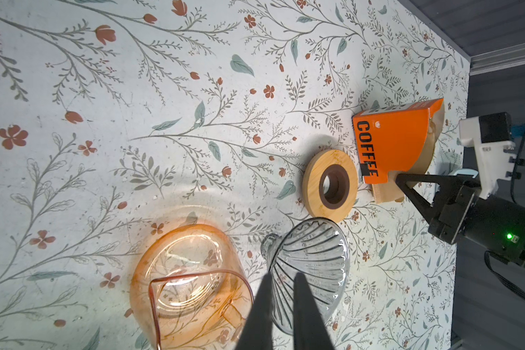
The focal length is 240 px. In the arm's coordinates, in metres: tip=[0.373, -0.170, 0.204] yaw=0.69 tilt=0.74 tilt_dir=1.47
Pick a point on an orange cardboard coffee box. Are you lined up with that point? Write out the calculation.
Orange cardboard coffee box: at (398, 132)
Spot straight below the gripper: (183, 208)
Gap right in the image ≈ 0.267 m
Gap up in the image ≈ 0.084 m
Image right, in the arm's axes = (cos(yaw), sin(yaw)) = (cos(0.69), sin(0.69)) = (0.771, 0.637)
Image up, in the arm's axes = (-sin(yaw), cos(yaw)) = (-0.637, 0.771)
Move = gap right × image right + gap up × image up = 0.267 × (0.771, 0.637) + 0.084 × (-0.637, 0.771) = (0.152, 0.235) m
New position = tip + move = (0.373, -0.170) + (0.152, 0.235) = (0.525, 0.065) m
Distance to move = √(0.152² + 0.235²) = 0.280 m
Lined up (within 0.02 m)? 0.280 ≥ 0.02, so no
